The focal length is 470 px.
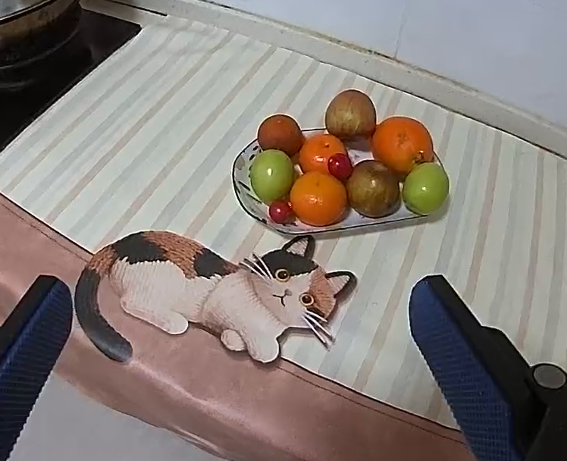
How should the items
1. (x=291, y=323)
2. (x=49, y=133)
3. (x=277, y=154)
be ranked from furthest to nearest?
(x=49, y=133), (x=277, y=154), (x=291, y=323)

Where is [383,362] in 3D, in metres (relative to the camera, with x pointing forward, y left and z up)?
(0.471, -0.105, -0.141)

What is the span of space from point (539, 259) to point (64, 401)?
1.135 metres

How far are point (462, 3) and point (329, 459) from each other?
1.964 feet

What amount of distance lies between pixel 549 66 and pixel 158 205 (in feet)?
1.937

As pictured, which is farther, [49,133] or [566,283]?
[49,133]

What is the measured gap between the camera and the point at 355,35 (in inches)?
27.15

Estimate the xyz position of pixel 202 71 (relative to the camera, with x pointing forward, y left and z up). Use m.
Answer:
(0.697, 0.128, 0.250)

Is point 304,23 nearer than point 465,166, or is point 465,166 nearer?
point 465,166

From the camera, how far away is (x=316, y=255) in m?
0.536

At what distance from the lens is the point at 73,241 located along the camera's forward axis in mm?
507

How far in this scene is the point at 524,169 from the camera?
0.649 metres

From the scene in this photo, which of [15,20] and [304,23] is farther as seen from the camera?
[304,23]

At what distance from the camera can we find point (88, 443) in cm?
104.3

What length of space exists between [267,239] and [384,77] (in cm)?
35.9

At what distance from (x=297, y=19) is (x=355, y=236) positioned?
1.271ft

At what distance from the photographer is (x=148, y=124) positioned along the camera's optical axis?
2.041ft

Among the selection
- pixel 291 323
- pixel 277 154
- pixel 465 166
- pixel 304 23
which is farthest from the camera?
pixel 304 23

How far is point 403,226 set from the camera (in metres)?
0.570

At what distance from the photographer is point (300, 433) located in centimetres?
42.2

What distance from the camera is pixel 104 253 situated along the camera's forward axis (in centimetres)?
50.4

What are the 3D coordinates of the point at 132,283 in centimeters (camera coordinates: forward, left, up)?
(48.8, 16.3, -6.2)

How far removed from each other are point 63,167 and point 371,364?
1.471 feet
